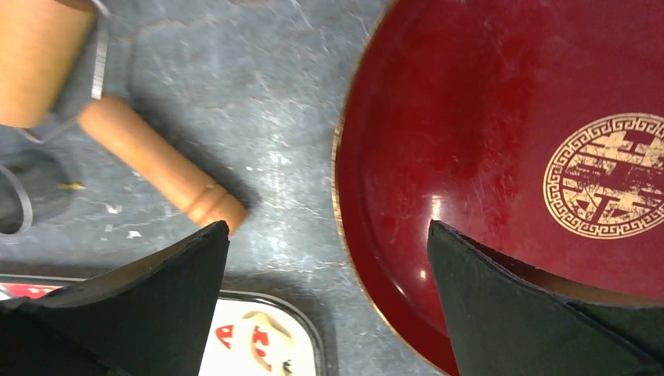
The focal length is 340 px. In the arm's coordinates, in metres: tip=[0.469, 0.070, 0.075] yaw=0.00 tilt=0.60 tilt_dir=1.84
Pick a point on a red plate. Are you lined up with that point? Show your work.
Red plate: at (501, 141)
Spot straight below the gripper: (342, 196)
Offset right in the picture ≈ 0.085 m
Offset up in the picture ≈ 0.030 m
Picture right, in the arm's axes = (cos(yaw), sin(yaw)) = (cos(0.00), sin(0.00)) = (1.000, 0.000)
Picture up, in the arm's axes = (-sin(yaw), cos(yaw)) = (0.000, 1.000)
Move = offset right * picture right + offset up * picture up = 0.085 * (1.000, 0.000) + 0.030 * (0.000, 1.000) = (0.085, 0.030) m
Target = tip + move = (0.469, 0.070) + (0.085, 0.030) = (0.554, 0.100) m
Distance to move = sqrt(0.085^2 + 0.030^2) = 0.090 m
Lined up (within 0.02 m)? 0.090 >= 0.02, so no
